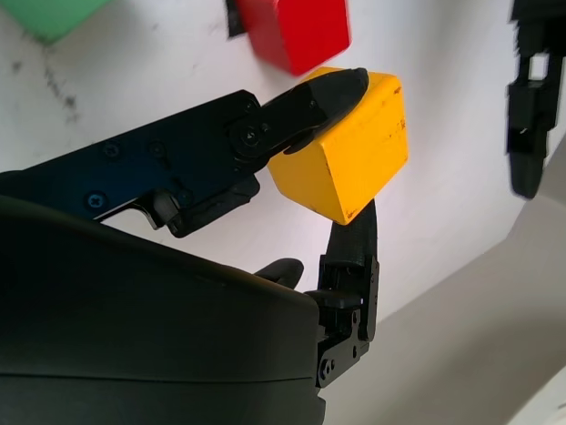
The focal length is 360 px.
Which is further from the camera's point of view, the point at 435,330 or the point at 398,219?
the point at 435,330

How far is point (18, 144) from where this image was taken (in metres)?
0.20

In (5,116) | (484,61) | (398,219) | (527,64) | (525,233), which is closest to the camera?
(5,116)

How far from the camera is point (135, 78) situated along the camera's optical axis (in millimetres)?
214

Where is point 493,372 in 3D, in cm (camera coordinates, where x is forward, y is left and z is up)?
(87.0, -52.1, -39.6)

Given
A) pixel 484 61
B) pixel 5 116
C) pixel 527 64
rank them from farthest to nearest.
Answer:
pixel 484 61 > pixel 527 64 > pixel 5 116

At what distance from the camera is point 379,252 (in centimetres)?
56.1

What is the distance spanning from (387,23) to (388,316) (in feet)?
2.10

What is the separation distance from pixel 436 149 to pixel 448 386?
620mm

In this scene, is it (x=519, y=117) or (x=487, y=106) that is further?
(x=487, y=106)

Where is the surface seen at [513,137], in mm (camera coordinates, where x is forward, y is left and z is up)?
(293, -192, 62)

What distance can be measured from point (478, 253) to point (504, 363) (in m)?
0.28

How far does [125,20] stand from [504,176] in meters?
0.71

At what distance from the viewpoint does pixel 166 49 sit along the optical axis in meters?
0.21

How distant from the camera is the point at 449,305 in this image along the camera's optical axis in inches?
34.57

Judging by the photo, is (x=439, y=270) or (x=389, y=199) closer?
(x=389, y=199)

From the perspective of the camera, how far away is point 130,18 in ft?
0.64

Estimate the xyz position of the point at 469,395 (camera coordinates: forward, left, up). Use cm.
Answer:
(82.7, -43.9, -42.9)

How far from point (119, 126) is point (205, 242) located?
0.446ft

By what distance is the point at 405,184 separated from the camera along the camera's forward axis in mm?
481

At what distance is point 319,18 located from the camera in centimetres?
20.3

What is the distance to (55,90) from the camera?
195 mm

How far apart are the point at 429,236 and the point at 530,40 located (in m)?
0.43
